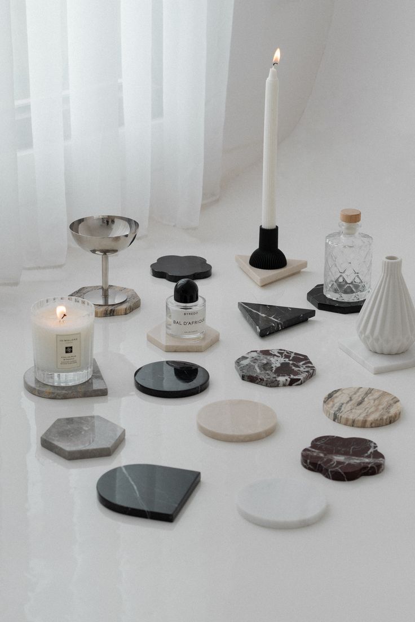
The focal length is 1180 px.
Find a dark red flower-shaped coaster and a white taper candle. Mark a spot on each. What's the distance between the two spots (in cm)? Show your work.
Dark red flower-shaped coaster: at (343, 458), depth ≈ 136.0 cm
White taper candle: at (270, 148), depth ≈ 183.5 cm
Gap in the image plane ≈ 42.7 cm
Depth gap = 183.5 - 136.0 = 47.5 cm
Total distance = sqrt(gap in the image plane^2 + depth gap^2) = sqrt(42.7^2 + 47.5^2) = 63.9 cm
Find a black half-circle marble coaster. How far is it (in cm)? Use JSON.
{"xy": [148, 490], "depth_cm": 130.0}
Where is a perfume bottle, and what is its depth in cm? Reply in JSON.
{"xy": [348, 261], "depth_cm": 180.7}
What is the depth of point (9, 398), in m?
1.51
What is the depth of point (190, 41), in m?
2.14
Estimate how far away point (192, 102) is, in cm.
218.6
